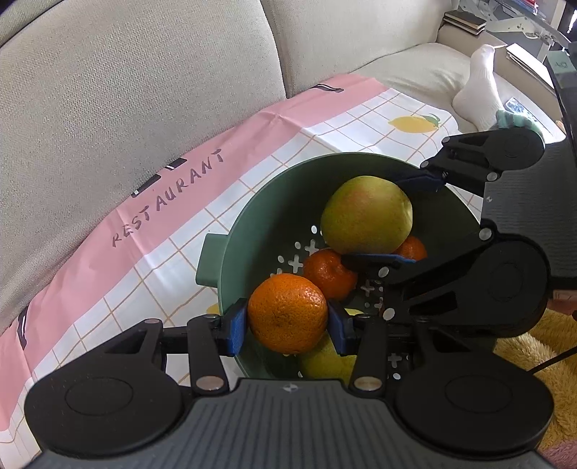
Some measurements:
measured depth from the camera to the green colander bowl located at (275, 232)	0.211 m
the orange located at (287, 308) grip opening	0.040 m
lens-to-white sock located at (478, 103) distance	0.350 m
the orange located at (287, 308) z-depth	0.124 m
